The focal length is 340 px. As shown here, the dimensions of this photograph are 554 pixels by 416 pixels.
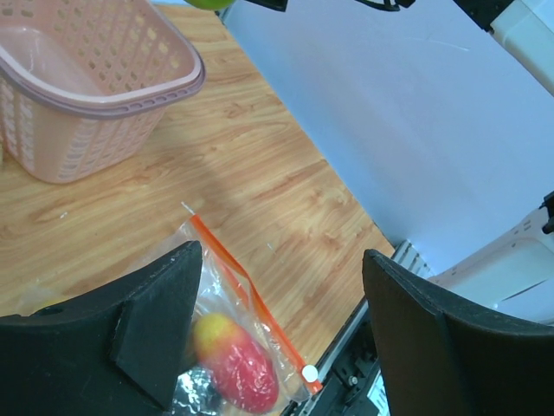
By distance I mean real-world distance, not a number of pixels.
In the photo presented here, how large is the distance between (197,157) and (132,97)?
0.25m

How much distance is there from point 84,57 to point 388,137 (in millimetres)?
582

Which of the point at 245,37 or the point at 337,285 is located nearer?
the point at 337,285

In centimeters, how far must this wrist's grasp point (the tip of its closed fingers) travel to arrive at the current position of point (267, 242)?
40.6

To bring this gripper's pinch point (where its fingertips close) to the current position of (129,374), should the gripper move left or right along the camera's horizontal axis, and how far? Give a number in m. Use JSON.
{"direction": "left", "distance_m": 0.037}

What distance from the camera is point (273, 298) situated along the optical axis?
508 millimetres

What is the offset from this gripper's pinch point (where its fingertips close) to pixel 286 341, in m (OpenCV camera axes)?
(0.006, 0.119, 0.206)

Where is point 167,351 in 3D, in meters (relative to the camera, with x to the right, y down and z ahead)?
(-0.037, 0.045, 0.108)

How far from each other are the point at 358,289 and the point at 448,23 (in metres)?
0.51

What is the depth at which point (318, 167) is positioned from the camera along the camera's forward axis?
0.74 metres

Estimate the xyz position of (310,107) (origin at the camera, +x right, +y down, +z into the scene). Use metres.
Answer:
(0.068, -0.251, 0.818)

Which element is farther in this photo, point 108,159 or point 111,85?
point 111,85

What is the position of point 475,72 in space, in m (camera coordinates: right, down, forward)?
(0.350, -0.251, 0.605)

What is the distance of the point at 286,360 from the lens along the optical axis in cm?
34.5

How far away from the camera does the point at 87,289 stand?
369 millimetres

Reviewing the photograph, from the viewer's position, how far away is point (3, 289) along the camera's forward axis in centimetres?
32.7

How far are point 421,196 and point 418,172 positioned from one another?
0.06 metres

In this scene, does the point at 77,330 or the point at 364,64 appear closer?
the point at 77,330

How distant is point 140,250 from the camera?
16.71 inches

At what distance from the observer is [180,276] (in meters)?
0.12

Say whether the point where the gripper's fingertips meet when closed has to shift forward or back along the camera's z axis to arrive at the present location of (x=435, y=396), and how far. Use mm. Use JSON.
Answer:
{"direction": "back", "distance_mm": 73}

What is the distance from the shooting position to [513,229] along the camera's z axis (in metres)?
0.39

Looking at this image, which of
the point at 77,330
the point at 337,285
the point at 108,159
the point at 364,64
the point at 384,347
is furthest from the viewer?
the point at 364,64

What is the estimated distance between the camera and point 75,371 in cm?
6.1

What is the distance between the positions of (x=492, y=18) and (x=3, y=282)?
1.655 feet

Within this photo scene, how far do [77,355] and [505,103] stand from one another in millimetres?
725

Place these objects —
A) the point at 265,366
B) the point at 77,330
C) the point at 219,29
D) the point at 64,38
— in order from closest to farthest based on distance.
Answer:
the point at 77,330 < the point at 265,366 < the point at 64,38 < the point at 219,29
